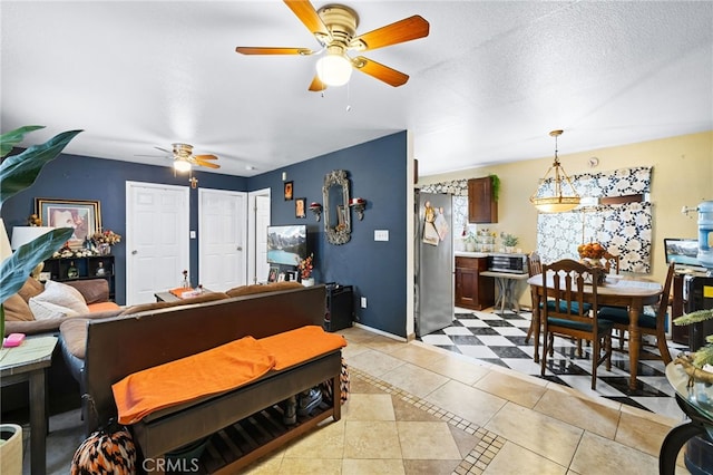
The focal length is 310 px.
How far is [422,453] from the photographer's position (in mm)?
1707

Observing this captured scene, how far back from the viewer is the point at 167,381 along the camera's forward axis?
1376 millimetres

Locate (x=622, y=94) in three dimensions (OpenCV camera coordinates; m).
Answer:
(2.16, -1.16, 2.49)

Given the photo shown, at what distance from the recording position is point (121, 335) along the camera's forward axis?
1.42 m

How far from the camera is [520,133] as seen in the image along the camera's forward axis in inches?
137

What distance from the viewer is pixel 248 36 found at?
178 centimetres

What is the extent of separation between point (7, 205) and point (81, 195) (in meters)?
0.74

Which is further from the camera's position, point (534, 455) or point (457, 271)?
point (457, 271)

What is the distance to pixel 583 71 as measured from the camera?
2143 millimetres

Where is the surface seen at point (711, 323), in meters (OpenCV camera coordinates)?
(2.29, 0.56, 1.98)

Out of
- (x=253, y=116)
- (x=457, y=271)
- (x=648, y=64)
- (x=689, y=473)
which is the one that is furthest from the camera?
(x=457, y=271)

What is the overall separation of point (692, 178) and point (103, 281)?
6.98 m

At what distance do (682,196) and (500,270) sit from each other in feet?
7.13

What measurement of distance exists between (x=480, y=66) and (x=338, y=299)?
2.83 metres

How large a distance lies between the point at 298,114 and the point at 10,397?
9.42 ft

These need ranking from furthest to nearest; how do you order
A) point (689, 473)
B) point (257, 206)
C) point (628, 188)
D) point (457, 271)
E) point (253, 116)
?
point (257, 206), point (457, 271), point (628, 188), point (253, 116), point (689, 473)

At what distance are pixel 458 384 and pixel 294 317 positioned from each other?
145 cm

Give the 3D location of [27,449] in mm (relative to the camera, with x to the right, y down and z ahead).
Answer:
(-1834, 1182, 1708)

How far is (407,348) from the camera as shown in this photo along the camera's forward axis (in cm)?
324

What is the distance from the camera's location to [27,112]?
9.25 ft

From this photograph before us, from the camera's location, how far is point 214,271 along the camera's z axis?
5.75m

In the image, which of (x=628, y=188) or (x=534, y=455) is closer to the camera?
(x=534, y=455)

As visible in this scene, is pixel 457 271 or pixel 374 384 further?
pixel 457 271
